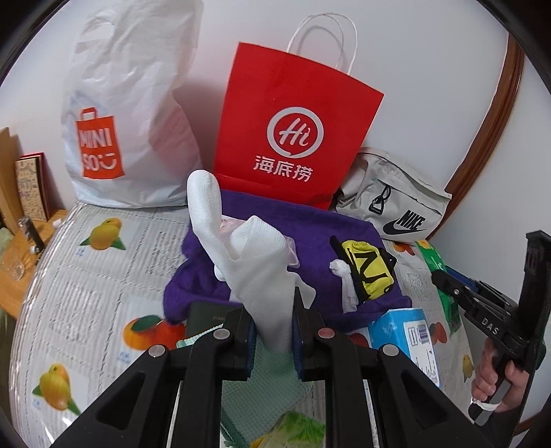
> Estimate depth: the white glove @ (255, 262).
Somewhere near 9.7 centimetres.
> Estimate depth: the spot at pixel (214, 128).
Somewhere near 35.8 centimetres.
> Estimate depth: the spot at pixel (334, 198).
Somewhere near 46.1 centimetres.
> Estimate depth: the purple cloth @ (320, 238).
Somewhere near 38.0 centimetres.
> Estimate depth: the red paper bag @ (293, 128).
Somewhere near 28.1 centimetres.
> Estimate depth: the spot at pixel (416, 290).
Somewhere near 37.8 centimetres.
